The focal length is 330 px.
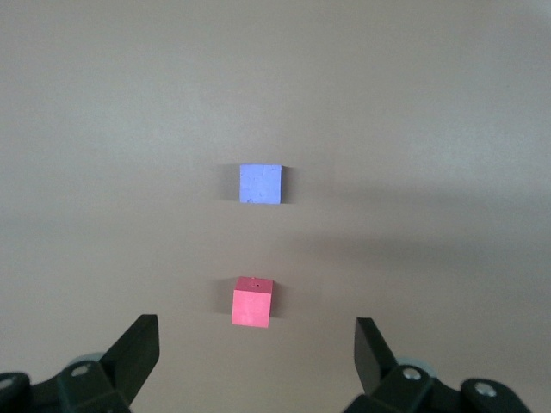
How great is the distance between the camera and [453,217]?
56.3 cm

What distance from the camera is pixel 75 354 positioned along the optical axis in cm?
62.1

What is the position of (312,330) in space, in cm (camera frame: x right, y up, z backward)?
(6.3, -21.8, -60.1)

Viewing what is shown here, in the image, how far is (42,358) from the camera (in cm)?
62.3

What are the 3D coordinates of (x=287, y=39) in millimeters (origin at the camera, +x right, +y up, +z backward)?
(15, 271, -525)

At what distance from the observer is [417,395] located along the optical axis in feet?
0.313

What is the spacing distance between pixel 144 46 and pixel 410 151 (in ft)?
1.521

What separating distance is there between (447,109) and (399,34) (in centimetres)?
14.1

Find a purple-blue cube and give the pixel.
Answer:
(261, 183)

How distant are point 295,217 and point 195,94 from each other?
0.261 meters

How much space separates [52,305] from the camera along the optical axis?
606 mm

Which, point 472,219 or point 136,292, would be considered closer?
point 472,219

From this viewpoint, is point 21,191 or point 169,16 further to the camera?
point 21,191

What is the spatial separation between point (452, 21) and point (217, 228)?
19.76 inches

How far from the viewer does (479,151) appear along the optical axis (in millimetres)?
545

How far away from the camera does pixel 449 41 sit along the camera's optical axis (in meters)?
0.520

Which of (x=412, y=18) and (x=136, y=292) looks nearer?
(x=412, y=18)

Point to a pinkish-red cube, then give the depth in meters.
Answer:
(254, 302), 0.532 meters

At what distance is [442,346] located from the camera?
0.600m
